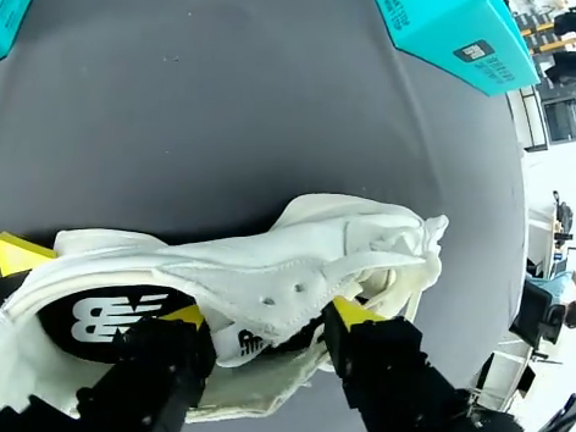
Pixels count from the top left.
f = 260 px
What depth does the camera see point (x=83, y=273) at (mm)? Roughly 74 mm.
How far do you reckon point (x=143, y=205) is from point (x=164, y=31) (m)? Estimated: 0.133 m.
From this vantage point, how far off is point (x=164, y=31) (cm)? Point (x=164, y=31) sits about 13.9 cm away.
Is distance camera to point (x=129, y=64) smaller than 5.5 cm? Nope
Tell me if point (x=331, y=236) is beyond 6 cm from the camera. Yep
